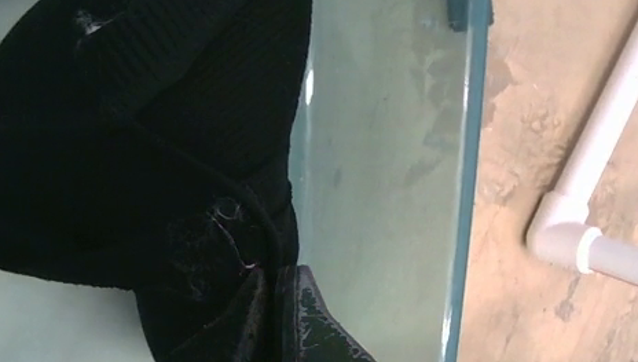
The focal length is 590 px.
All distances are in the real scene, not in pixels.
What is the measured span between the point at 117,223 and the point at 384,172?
21.4 cm

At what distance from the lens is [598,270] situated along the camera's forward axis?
40.4cm

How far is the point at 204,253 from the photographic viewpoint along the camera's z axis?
0.477 feet

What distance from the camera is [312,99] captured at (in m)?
0.299

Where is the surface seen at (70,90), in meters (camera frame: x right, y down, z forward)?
(-0.058, -0.021, 0.136)

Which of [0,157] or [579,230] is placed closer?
[0,157]

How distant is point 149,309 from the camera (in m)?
0.156

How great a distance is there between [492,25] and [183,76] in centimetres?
29.6

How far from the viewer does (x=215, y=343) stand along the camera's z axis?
9.4 centimetres

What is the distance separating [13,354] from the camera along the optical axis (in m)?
0.206

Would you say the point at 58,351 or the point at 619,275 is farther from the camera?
the point at 619,275

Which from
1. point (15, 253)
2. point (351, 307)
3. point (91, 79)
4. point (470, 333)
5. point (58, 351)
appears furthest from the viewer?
point (470, 333)

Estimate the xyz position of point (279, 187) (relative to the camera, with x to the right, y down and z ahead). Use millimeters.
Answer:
(-10, 2, 146)

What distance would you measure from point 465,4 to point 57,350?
0.271 meters

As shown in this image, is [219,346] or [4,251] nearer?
[219,346]

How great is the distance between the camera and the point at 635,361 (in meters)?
0.641

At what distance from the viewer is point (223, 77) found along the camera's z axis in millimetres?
134

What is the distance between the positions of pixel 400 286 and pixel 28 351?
225mm

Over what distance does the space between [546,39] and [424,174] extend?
0.479ft

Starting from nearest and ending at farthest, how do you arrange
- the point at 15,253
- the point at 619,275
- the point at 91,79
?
the point at 91,79
the point at 15,253
the point at 619,275

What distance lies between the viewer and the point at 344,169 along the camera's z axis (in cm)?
32.3

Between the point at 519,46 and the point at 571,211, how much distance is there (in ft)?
0.412

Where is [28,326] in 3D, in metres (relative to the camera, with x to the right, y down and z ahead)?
(-0.103, 0.051, 0.207)
